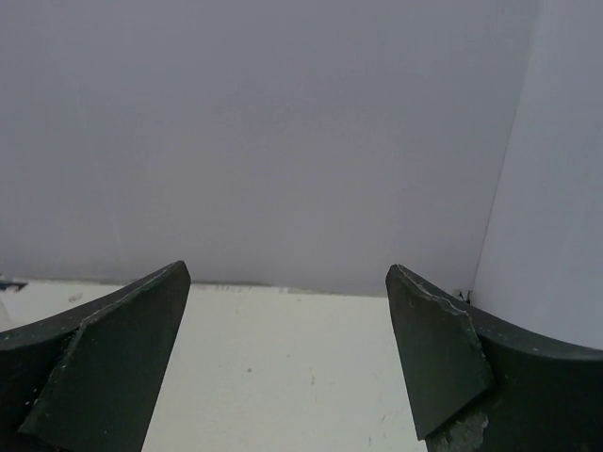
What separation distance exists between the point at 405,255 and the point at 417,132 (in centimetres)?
26.9

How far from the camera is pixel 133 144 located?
2.426 feet

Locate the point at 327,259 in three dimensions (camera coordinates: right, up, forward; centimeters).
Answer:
(5.7, -6.2, 82.9)

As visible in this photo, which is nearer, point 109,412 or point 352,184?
point 109,412

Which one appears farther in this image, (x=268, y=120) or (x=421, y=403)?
(x=268, y=120)

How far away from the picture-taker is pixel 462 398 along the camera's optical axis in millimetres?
81

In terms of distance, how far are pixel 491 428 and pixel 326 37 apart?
65.2 cm

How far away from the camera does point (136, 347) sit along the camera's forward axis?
0.103 m

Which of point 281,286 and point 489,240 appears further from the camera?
point 281,286

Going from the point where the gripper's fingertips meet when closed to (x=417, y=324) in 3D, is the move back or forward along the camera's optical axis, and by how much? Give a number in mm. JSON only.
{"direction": "back", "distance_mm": 37}

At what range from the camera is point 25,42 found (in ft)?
2.165

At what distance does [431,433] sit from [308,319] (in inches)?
26.03

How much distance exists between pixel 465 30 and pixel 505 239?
362mm

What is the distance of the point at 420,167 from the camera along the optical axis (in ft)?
2.314

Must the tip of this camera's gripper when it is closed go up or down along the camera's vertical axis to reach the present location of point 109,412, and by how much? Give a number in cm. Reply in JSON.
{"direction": "down", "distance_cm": 2.8}

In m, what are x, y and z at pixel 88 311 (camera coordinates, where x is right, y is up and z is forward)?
(-0.055, -0.020, 0.093)

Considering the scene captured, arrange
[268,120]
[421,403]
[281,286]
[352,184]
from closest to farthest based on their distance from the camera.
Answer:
[421,403] → [268,120] → [352,184] → [281,286]

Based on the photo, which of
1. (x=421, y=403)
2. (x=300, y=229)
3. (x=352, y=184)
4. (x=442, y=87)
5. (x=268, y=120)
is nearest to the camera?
(x=421, y=403)

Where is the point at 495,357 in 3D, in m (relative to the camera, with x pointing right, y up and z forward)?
(0.036, -0.023, 0.068)

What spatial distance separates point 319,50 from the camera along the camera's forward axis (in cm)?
62.3

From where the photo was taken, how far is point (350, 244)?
0.804 metres

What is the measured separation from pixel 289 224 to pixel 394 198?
224mm

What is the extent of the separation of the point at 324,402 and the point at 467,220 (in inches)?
17.87

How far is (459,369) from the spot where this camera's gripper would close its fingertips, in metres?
0.080

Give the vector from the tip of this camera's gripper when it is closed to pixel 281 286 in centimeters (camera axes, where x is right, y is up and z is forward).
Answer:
(-4.2, -11.4, 72.6)

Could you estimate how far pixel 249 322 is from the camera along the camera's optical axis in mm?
747

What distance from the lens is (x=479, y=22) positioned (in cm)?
58.1
